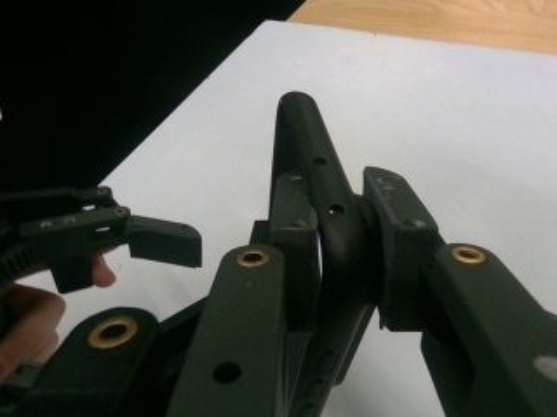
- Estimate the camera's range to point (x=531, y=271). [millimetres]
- Approx. 212 mm.
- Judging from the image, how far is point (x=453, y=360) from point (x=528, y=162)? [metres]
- Approx. 0.244 m.
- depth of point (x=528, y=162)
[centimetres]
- Approx. 25.0 cm.
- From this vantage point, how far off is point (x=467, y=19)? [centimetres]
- Approx. 38.9 cm.
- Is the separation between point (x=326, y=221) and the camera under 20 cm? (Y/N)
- Y.
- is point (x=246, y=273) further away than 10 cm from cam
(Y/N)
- N.
